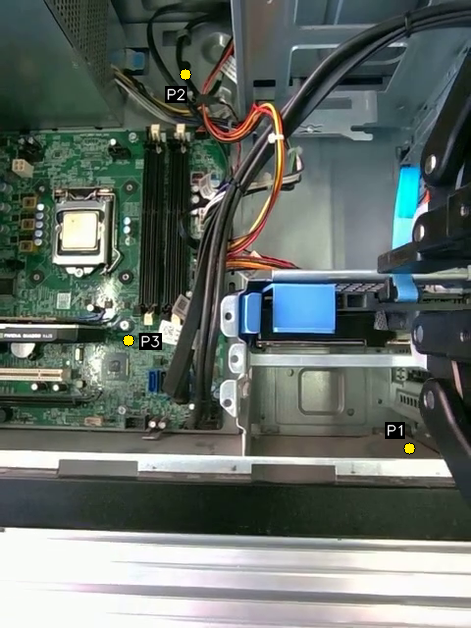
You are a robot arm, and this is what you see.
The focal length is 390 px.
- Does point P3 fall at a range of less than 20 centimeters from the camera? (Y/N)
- N
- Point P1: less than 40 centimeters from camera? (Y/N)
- Y
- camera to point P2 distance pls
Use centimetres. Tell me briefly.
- 33.2 centimeters.
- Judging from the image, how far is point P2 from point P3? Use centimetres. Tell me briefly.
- Looks like 23.3 centimeters.
